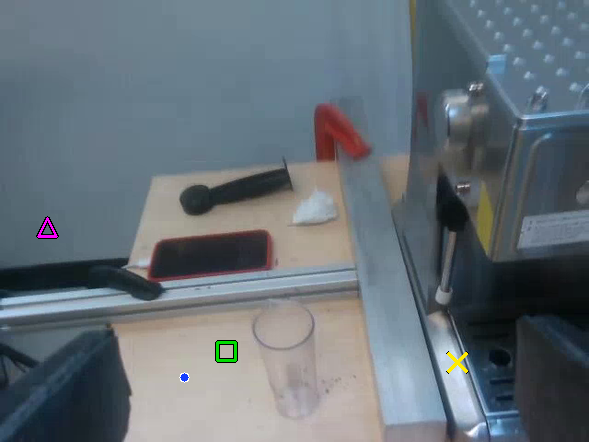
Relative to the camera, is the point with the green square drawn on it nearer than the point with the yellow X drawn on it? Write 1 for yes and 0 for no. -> 0
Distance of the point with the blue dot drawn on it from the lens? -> 56.8 cm
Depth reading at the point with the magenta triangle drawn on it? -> 148.3 cm
